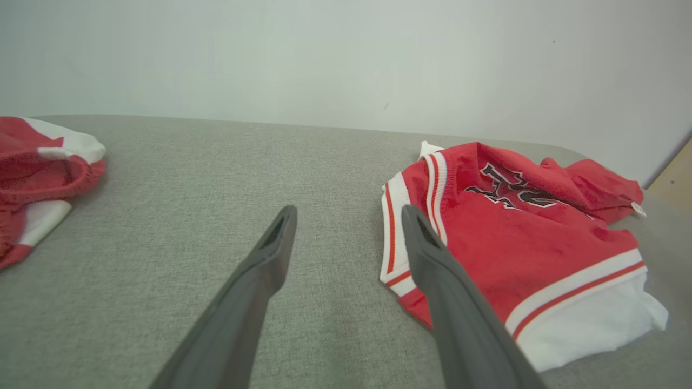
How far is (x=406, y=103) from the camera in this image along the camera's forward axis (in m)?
0.572

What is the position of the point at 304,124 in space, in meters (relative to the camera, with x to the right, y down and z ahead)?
(-0.081, -0.129, 0.540)

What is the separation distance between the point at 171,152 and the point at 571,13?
0.810 metres

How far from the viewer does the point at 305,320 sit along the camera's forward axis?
0.463 ft

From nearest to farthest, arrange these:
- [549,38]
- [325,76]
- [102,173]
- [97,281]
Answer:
[97,281], [102,173], [325,76], [549,38]

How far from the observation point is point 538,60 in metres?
0.589

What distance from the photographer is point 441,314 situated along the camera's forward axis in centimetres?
6.5

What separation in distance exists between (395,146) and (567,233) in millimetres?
212

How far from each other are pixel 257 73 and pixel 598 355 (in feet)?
1.781

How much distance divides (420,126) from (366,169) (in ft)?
1.279

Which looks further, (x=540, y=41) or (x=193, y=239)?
(x=540, y=41)

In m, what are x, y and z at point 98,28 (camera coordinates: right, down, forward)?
(-0.373, -0.243, 0.378)

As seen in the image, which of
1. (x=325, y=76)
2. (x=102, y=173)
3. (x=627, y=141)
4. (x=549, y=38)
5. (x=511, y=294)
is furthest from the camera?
(x=627, y=141)

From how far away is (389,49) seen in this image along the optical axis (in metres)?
0.502

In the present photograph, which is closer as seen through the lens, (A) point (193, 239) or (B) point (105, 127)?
(A) point (193, 239)

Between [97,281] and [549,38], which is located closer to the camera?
[97,281]

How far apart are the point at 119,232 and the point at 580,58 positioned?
3.010ft

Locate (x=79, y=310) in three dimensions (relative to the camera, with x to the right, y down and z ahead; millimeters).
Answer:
(-132, 62, 124)

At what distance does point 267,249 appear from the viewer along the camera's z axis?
83 millimetres

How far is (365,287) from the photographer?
163 millimetres

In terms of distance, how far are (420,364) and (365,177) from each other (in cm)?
16.5

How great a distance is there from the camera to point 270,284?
0.080 meters

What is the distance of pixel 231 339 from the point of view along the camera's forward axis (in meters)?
0.058
